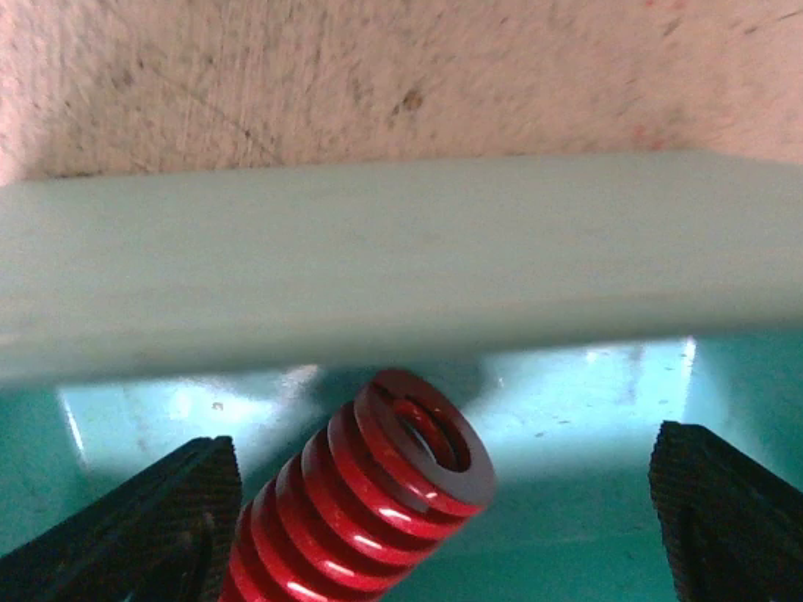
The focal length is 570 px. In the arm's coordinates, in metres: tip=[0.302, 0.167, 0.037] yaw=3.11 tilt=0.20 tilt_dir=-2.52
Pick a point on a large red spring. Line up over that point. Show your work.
Large red spring: pixel (386, 480)
Where the gripper would land: (434, 451)
Offset right in the picture ≈ -0.009 m
Offset up in the picture ≈ -0.002 m
Picture right, in the arm's axes = (cos(yaw), sin(yaw)) = (cos(3.11), sin(3.11)) = (-1.000, 0.032)
Picture up, in the arm's axes = (-sin(yaw), cos(yaw)) = (-0.032, -1.000)
Move = offset right * picture right + offset up * picture up = -0.009 * (-1.000, 0.032) + (-0.002) * (-0.032, -1.000) = (0.009, 0.002) m
Target = tip + move = (0.302, 0.167) + (0.009, 0.002) = (0.311, 0.169) m
Distance to move = sqrt(0.009^2 + 0.002^2) = 0.009 m
Lined up to begin with (within 0.02 m)? 0.009 < 0.02, so yes
